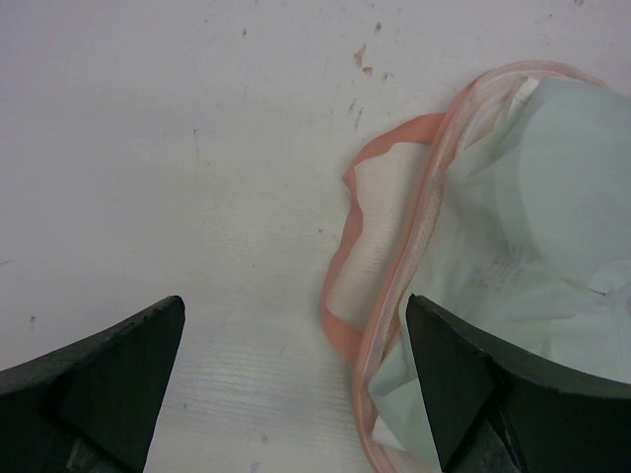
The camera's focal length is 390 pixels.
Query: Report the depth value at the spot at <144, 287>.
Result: 282 millimeters
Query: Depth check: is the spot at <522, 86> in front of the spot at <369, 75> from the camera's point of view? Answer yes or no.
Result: Yes
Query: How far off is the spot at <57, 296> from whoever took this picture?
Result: 281 millimeters
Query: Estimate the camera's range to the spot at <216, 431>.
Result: 269 millimeters
